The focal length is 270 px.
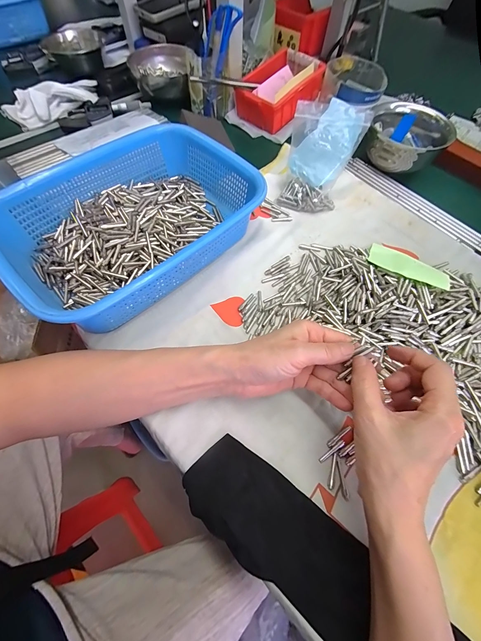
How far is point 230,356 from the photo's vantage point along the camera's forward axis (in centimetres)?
22.6

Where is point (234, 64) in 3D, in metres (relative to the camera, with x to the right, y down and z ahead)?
(-0.011, -0.428, 0.457)

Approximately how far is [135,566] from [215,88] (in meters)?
0.79

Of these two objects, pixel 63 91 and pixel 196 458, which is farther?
pixel 63 91

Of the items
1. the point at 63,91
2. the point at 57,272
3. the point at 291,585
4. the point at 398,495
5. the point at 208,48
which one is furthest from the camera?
the point at 63,91

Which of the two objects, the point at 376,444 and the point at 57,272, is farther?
the point at 57,272

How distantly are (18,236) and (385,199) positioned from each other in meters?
0.49

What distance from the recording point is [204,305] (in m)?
0.32

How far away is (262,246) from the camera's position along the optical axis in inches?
14.51

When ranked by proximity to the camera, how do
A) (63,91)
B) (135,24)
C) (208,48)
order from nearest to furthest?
1. (208,48)
2. (63,91)
3. (135,24)

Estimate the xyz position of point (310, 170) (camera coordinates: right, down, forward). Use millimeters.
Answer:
(98, -210, 382)

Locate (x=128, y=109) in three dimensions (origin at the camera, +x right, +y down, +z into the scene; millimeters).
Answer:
(-204, -384, 497)

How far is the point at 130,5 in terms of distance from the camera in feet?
1.80

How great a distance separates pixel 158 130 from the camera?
370mm

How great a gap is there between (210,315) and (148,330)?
0.07 m

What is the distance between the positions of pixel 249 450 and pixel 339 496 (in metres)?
0.09

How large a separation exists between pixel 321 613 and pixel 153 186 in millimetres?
482

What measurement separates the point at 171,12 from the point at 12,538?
94.1 centimetres

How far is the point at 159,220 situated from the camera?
35.3cm

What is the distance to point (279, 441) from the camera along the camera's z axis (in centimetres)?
25.8

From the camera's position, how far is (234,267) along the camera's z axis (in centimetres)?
34.9

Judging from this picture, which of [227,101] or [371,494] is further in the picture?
[227,101]

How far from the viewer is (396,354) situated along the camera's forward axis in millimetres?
220
